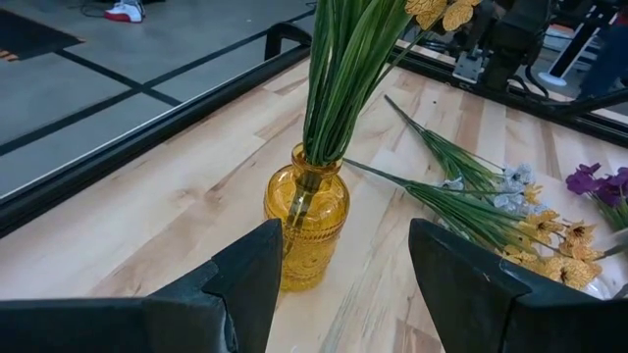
### gripper pushed 7 cm where it points... still short of the yellow vase at (306,197)? Answer in JSON.
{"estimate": true}

### The yellow vase at (306,197): left or right of the hand? Answer in JSON.
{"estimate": "left"}

